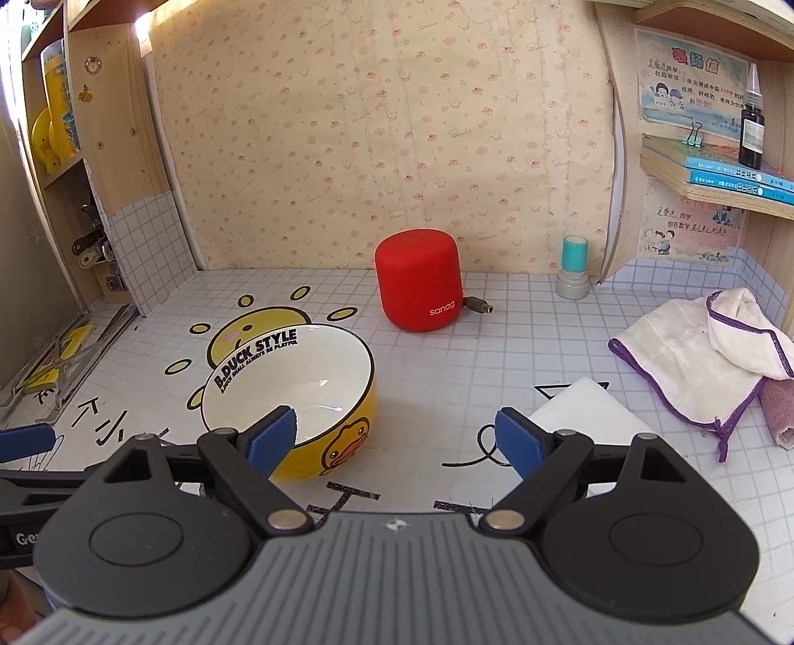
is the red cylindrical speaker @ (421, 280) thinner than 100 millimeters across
yes
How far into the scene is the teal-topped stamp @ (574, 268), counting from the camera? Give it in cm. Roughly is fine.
roughly 36 centimeters
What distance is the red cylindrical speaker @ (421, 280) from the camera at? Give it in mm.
roughly 324 millimeters
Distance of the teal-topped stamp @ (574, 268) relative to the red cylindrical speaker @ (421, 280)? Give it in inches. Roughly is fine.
roughly 7 inches
